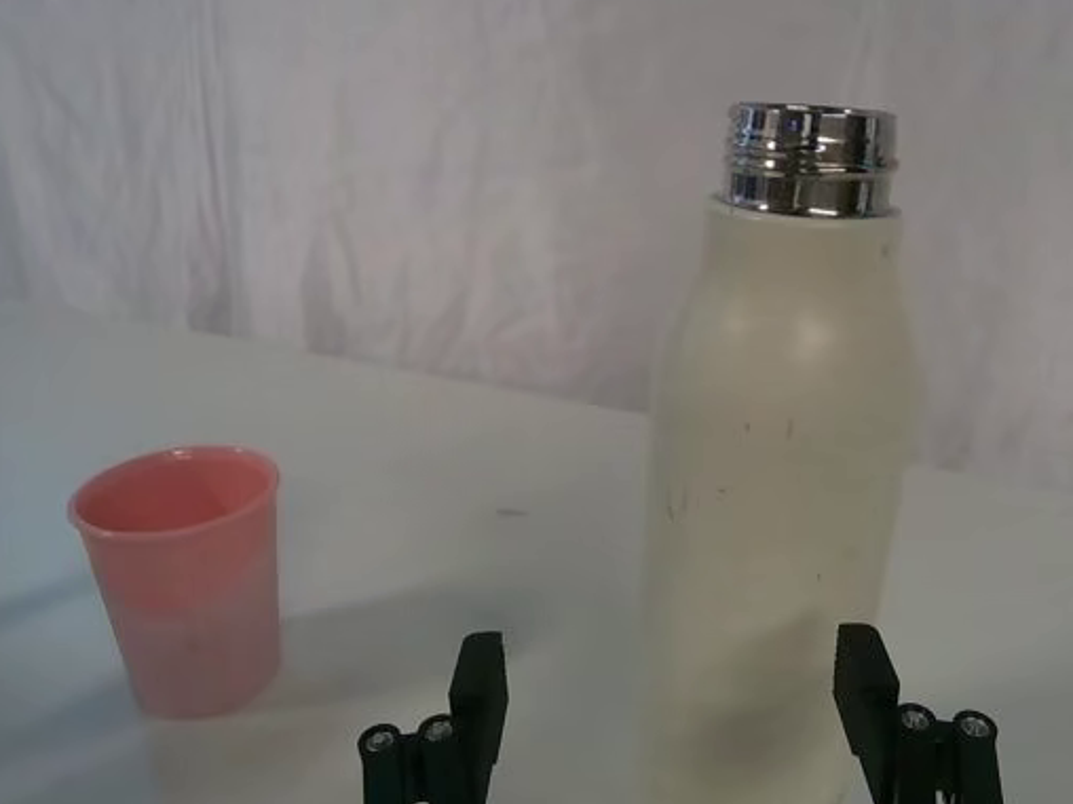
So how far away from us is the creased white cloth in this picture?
I'd estimate 655 mm.
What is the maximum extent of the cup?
It's 99 mm long.
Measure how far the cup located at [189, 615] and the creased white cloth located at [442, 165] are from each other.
I get 448 mm.
